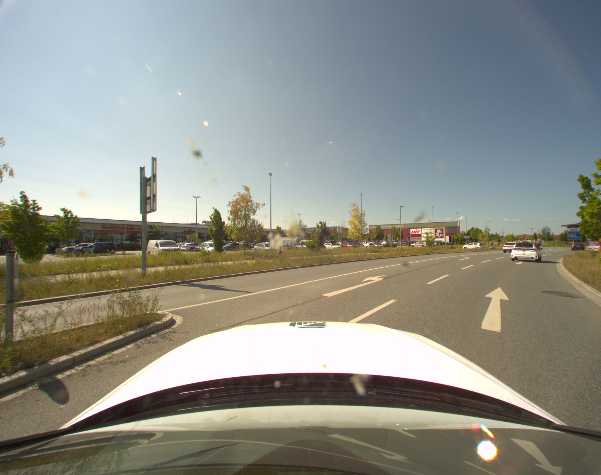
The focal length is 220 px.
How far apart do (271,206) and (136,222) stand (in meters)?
39.2

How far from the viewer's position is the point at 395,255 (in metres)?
23.2

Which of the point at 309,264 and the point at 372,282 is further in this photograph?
the point at 309,264

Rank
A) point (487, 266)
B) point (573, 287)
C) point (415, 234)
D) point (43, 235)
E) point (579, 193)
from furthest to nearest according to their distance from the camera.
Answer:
point (415, 234) → point (579, 193) → point (43, 235) → point (487, 266) → point (573, 287)

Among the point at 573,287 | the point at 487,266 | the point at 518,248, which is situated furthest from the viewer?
the point at 518,248

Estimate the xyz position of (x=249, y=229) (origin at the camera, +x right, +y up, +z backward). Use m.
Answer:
(-5.25, 0.63, -21.43)

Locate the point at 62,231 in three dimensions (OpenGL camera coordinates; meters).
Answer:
(-28.48, 0.54, -26.43)

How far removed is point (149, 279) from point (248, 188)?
1284 centimetres

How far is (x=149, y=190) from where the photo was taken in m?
9.06

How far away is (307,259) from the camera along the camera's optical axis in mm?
14762

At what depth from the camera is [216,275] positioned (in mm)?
9788

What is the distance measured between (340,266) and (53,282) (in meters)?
12.1

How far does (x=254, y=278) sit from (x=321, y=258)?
7.69 meters

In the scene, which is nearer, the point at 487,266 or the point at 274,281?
the point at 274,281

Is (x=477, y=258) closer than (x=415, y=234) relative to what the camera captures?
Yes

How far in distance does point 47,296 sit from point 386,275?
36.9 ft

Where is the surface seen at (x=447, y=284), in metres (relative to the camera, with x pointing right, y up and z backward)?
(4.86, -1.61, -7.63)

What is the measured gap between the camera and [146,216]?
9.20m

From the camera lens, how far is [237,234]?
1889cm

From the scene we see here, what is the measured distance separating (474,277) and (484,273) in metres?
1.55

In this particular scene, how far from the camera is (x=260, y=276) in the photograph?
9.91 m

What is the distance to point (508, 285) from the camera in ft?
24.7

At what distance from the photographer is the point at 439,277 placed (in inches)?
352
